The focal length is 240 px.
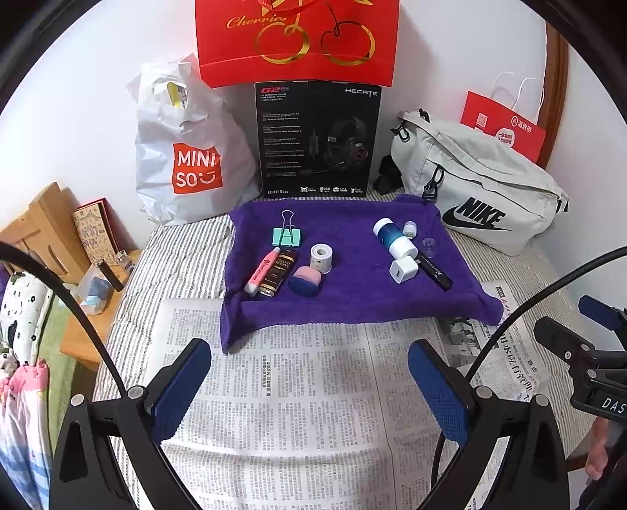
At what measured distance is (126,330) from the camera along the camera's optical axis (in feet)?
0.864

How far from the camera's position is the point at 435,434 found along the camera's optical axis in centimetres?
18.4

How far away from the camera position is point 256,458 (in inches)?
6.93

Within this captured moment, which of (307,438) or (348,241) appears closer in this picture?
(307,438)

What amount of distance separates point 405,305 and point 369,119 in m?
0.313

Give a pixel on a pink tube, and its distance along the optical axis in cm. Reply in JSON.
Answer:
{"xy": [261, 272], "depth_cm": 31.3}

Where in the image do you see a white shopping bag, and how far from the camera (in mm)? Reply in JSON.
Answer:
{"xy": [189, 157], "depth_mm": 305}

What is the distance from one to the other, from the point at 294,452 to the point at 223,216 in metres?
0.397

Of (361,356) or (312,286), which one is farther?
(312,286)

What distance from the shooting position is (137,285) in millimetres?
314

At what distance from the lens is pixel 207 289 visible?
0.315 m

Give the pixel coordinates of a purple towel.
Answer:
(353, 301)

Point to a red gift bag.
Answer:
(298, 40)

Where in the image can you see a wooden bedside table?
[78, 334]

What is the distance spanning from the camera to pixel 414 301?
0.259 metres

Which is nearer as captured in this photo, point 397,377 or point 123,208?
point 397,377

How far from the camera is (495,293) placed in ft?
0.990

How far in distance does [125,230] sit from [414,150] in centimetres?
78.6

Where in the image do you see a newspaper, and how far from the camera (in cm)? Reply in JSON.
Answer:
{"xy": [298, 412], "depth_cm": 21.2}

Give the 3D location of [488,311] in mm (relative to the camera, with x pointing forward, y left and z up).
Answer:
(263, -248, -54)

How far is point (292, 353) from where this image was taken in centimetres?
25.7

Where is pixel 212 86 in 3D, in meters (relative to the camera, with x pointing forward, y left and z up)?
(0.274, 0.156, 0.298)

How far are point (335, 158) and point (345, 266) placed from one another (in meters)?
0.211
